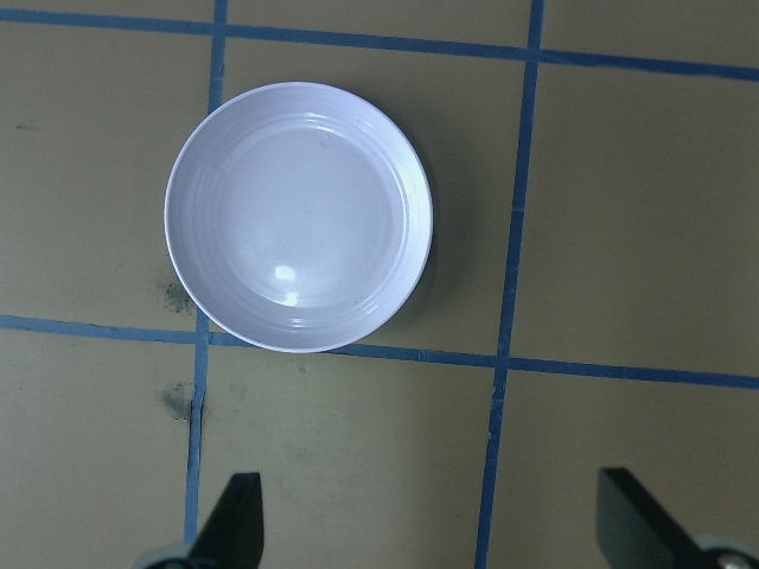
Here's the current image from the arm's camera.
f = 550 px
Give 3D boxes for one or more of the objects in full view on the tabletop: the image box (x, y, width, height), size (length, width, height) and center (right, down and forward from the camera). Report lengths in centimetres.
white plate: [165, 83, 267, 269]; [19.4, 19.1, 2.5]; [-6.1, -4.9, 42.0] cm

